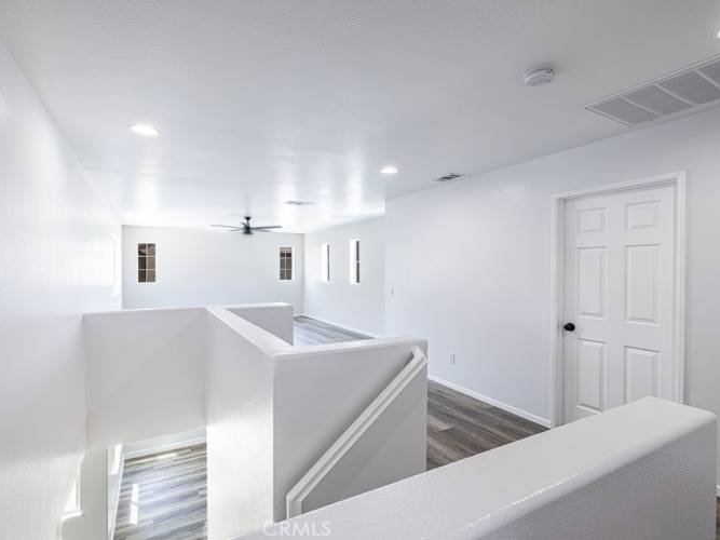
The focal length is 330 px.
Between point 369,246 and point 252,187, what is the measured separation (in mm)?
3403

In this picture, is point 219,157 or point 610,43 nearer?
point 610,43

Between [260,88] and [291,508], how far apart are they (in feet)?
6.98

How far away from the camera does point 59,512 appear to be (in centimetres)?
215

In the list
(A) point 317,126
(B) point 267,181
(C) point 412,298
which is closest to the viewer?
(A) point 317,126

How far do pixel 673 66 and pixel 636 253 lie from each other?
54.1 inches

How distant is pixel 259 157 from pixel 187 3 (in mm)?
1732

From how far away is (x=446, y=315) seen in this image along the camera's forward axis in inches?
163

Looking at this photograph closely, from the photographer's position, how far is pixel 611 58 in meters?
1.65

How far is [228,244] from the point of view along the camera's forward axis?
8.99m

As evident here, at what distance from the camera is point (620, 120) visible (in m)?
2.33

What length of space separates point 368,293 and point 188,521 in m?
4.65

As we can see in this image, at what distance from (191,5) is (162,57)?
1.35 ft

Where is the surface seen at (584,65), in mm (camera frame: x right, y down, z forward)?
(1087, -996, 1691)

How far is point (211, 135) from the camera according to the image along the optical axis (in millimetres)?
2415

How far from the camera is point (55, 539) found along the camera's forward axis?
1999 millimetres

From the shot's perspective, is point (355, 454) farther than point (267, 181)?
No

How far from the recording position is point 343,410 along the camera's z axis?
5.71 feet

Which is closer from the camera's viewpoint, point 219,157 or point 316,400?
point 316,400

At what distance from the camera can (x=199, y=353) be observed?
3468 millimetres

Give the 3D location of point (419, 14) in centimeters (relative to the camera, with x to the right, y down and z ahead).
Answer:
(22, -98, 130)

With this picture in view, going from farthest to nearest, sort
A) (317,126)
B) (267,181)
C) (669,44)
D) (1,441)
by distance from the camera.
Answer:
1. (267,181)
2. (317,126)
3. (669,44)
4. (1,441)

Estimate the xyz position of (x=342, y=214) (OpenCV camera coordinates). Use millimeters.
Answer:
(-345, -1028, 6210)
